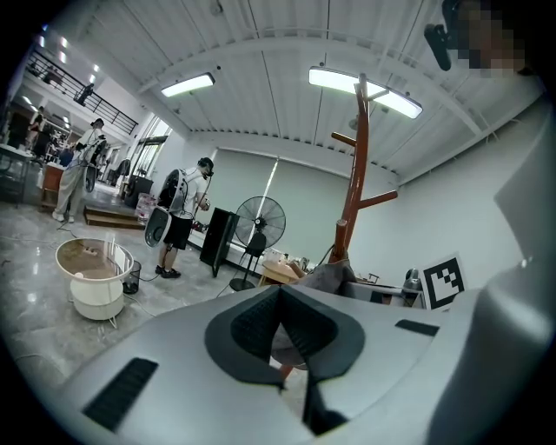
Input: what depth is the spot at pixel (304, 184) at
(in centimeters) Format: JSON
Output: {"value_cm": 270.1}
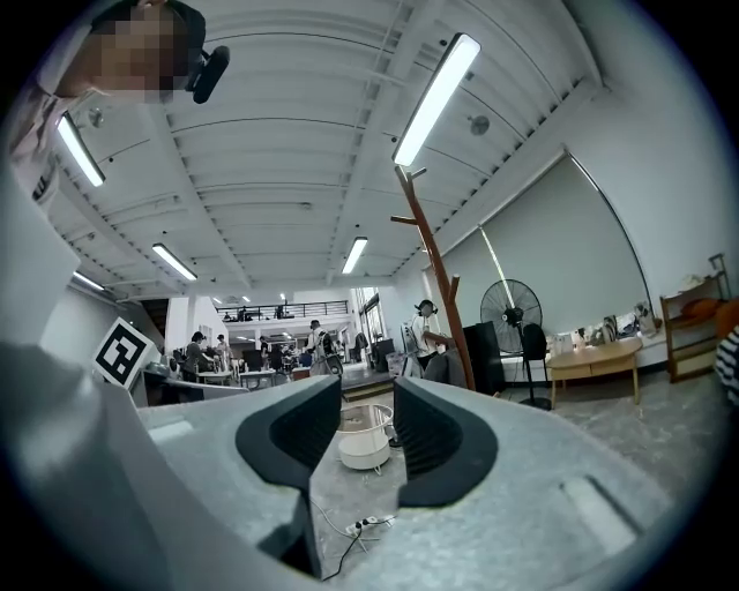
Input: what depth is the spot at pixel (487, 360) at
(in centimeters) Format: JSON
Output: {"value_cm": 196.5}
